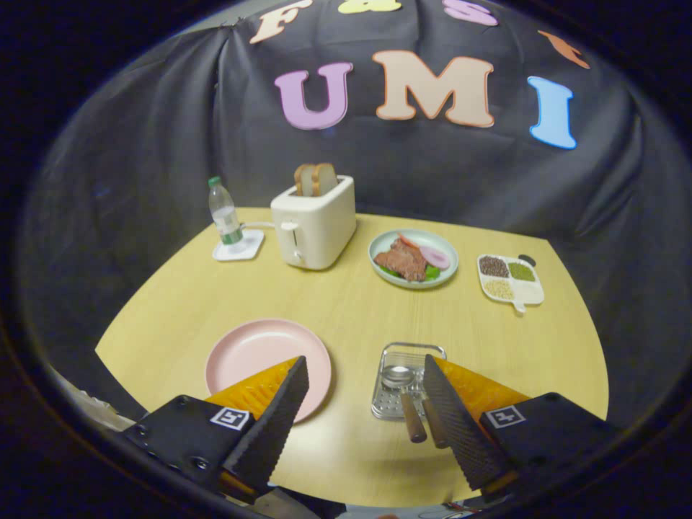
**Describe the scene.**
A light wooden table holds a toaster with bread in it, a bottle, a plate of food, an empty plate, a metal tray with utensils and a small divided dish. Two gripper fingers reach in from the bottom of the view. Behind the table hangs a dark cloth decorated with colorful letters.

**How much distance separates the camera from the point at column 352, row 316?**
42.1 cm

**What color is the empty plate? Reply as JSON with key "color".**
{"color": "pink"}

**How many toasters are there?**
There is one toaster.

